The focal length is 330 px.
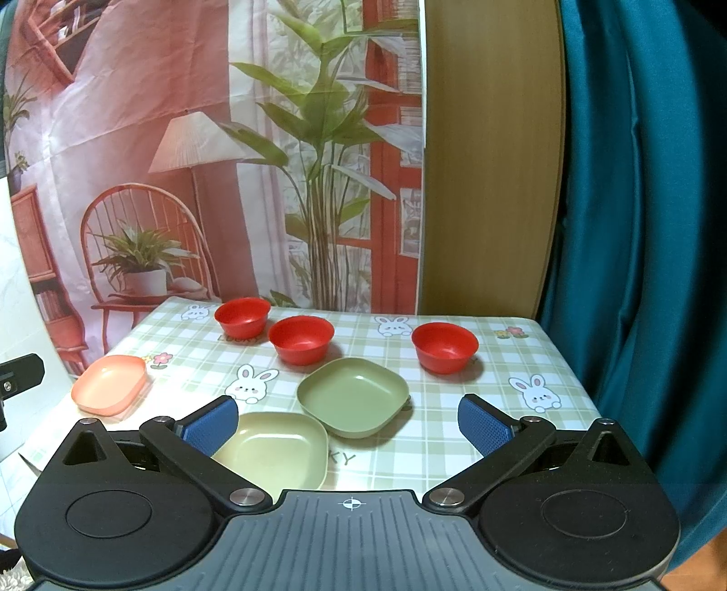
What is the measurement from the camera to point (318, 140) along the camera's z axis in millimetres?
643

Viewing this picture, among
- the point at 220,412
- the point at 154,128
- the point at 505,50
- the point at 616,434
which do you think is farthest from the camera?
the point at 154,128

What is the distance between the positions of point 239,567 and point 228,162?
0.777 meters

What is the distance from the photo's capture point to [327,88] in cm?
58.2

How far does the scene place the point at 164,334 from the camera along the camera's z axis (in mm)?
705

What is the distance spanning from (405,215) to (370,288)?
19.4 centimetres

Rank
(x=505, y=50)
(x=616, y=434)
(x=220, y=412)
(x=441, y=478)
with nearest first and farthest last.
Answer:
(x=616, y=434) → (x=220, y=412) → (x=441, y=478) → (x=505, y=50)

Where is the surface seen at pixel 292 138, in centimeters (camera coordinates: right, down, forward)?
(-11.6, -37.8, 64.2)

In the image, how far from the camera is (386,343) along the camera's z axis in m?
0.672

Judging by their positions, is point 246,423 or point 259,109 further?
point 259,109

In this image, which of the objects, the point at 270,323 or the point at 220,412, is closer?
the point at 220,412

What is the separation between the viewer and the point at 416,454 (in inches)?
17.09

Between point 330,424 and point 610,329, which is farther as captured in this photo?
point 610,329

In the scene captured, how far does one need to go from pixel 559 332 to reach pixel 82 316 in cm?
139.6

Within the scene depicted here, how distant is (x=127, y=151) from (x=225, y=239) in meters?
0.357

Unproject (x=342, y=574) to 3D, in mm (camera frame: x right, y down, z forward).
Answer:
(-1, 37, 40)

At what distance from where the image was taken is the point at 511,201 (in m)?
0.664

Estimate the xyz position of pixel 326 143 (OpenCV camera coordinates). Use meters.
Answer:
(-0.044, -0.363, 0.645)

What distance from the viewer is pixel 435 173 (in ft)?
2.213

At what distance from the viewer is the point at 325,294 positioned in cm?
84.4

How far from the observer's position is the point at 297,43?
530 millimetres

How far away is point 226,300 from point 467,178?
68.0 cm

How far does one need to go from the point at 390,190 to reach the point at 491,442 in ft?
2.195
